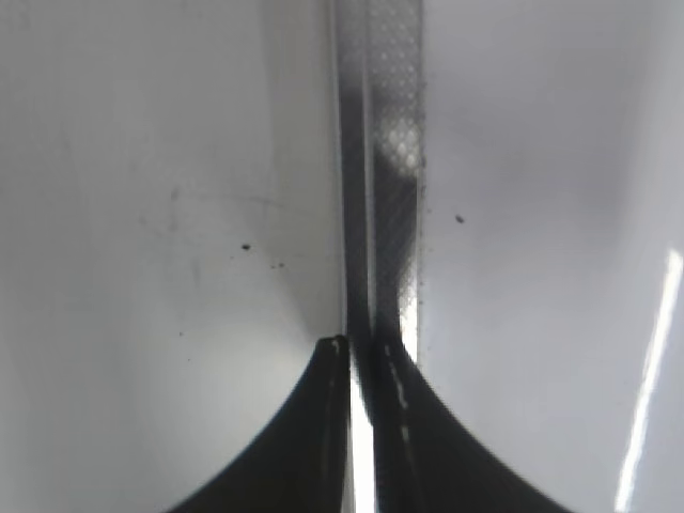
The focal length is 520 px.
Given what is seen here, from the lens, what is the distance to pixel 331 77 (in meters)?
0.11

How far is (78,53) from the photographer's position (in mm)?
103

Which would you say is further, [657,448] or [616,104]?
[657,448]

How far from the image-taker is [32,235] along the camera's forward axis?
0.382 ft

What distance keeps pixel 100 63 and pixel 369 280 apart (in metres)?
0.07

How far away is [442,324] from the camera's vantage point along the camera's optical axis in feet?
0.43

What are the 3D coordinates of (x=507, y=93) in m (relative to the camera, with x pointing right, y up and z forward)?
(0.034, 0.030, 0.110)

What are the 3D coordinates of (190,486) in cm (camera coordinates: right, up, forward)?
(-4.0, -6.6, 14.1)

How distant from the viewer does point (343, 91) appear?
107 mm

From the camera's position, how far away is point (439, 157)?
4.50 inches

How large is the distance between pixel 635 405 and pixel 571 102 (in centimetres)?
8.7

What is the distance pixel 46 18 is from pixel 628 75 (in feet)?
0.38

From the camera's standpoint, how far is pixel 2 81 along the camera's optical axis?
10.4 centimetres

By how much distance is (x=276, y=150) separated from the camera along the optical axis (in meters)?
0.11

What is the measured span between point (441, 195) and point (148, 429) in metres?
0.10

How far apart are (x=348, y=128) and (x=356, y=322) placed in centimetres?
4.6

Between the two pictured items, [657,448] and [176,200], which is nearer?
[176,200]

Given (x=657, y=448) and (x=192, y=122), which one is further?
(x=657, y=448)

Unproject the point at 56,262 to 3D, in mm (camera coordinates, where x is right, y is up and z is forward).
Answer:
(-64, -5, 119)

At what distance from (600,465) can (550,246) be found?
73 mm

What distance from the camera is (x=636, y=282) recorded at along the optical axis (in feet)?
0.42
